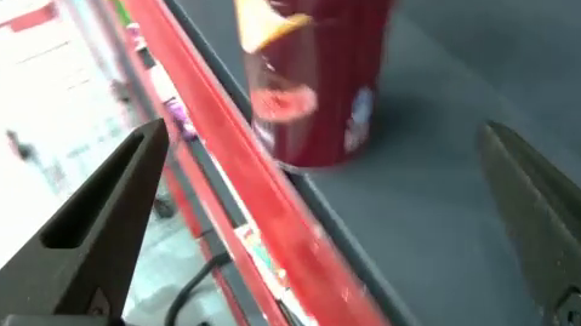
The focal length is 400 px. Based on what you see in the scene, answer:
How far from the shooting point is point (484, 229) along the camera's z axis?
7.31 inches

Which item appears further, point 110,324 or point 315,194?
point 315,194

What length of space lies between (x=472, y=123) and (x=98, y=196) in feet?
0.660

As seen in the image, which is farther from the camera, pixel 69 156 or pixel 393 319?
pixel 69 156

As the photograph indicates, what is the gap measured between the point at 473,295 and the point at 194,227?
1005 mm

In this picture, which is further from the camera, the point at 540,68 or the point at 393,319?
the point at 540,68

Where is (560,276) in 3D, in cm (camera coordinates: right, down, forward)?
(5.7, 2.4, 8.4)

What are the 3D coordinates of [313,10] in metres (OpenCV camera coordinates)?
(0.008, -0.053, 0.137)

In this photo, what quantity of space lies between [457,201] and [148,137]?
14.9cm

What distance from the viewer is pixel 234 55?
25.8cm

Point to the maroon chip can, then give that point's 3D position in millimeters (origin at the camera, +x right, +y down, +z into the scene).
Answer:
(314, 38), at (9, -46, 146)

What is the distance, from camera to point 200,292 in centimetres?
111.1

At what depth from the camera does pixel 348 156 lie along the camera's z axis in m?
0.206

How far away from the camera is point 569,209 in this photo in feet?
0.290

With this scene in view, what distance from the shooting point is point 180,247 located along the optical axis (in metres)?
1.179

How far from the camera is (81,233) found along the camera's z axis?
8.5 centimetres

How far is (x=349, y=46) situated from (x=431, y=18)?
6.44 inches

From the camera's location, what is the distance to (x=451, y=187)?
19.9cm
